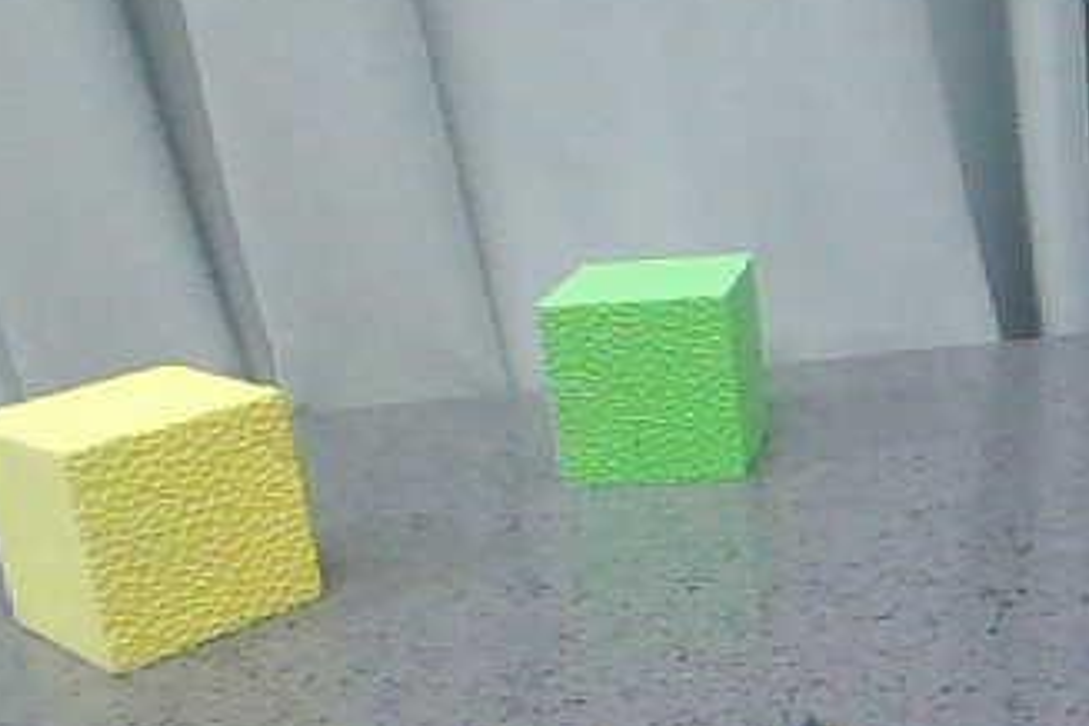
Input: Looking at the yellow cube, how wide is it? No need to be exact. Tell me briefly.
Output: Approximately 0.08 metres.
